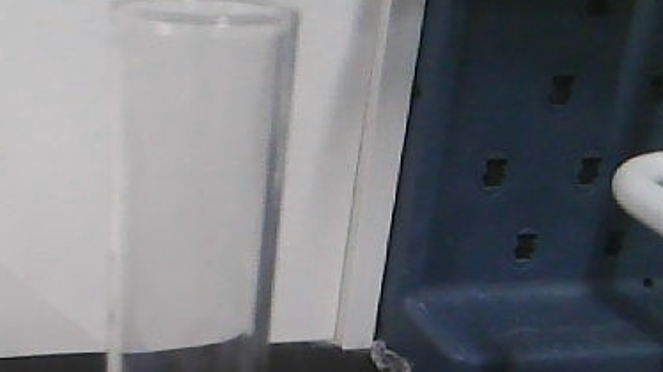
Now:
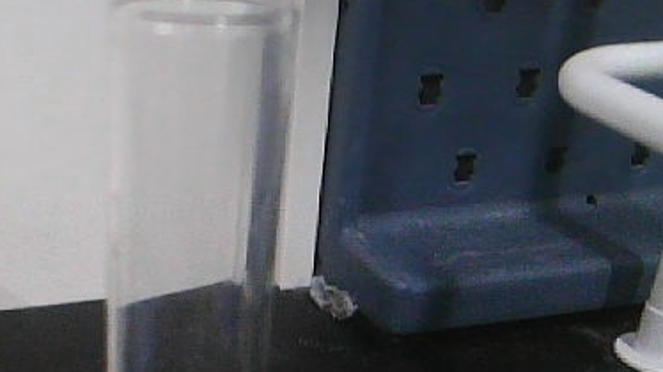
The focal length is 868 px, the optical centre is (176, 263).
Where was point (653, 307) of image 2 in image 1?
out of view
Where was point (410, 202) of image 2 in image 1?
[470, 276]
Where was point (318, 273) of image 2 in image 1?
[379, 338]
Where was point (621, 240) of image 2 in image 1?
out of view
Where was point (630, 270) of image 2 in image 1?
out of view
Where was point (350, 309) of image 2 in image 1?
out of view
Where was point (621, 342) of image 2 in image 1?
out of view
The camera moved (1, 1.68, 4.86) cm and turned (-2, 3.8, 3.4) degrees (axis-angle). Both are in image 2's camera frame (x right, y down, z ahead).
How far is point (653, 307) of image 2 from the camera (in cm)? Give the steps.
Same point in image 1: out of view, so can't triangulate
Estimated depth ≈ 51.7 cm
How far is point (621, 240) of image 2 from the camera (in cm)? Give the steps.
Same point in image 1: out of view, so can't triangulate
Estimated depth ≈ 57.9 cm
